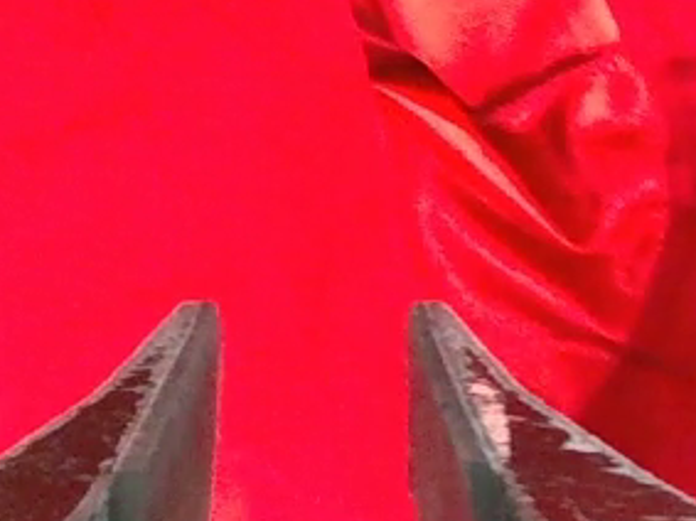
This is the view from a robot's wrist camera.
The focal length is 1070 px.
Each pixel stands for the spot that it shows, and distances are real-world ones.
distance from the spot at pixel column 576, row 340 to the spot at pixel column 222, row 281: 0.10 meters
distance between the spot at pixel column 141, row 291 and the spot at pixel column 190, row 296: 0.01 meters
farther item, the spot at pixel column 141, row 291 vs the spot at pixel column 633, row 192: The spot at pixel column 633, row 192
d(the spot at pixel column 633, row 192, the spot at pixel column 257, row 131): 0.10 meters
